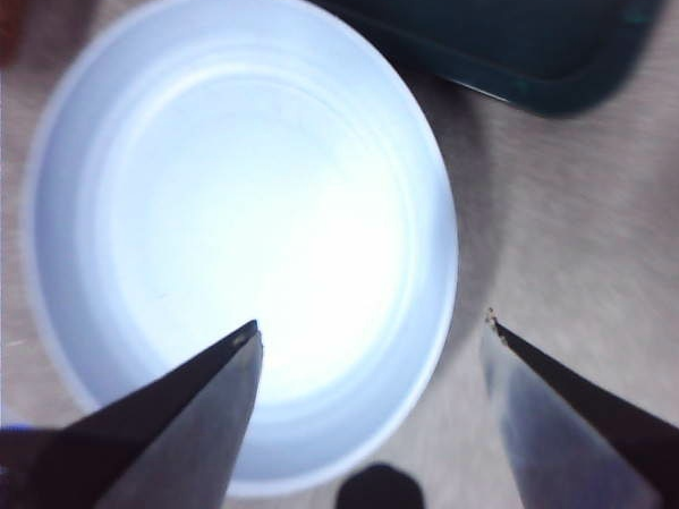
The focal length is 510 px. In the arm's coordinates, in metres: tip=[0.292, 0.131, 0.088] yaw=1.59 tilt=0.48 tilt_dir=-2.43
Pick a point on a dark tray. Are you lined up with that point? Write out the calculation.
Dark tray: pixel (542, 37)
Going straight down, the gripper lands at: (423, 303)
Offset right in the picture ≈ 0.041 m
Offset up in the picture ≈ 0.097 m
Picture right, in the arm's axes = (cos(yaw), sin(yaw)) = (cos(1.59), sin(1.59)) = (-0.019, 1.000)
Picture up, in the arm's axes = (-sin(yaw), cos(yaw)) = (-1.000, -0.019)
Move = offset right × picture right + offset up × picture up = 0.041 × (-0.019, 1.000) + 0.097 × (-1.000, -0.019) = (-0.098, 0.039) m
Target = tip + move = (0.292, 0.131) + (-0.098, 0.039) = (0.194, 0.170) m
Length of the move = √((-0.098)² + 0.039²) = 0.105 m
Lined up (within 0.02 m)? 0.105 ≥ 0.02, so no
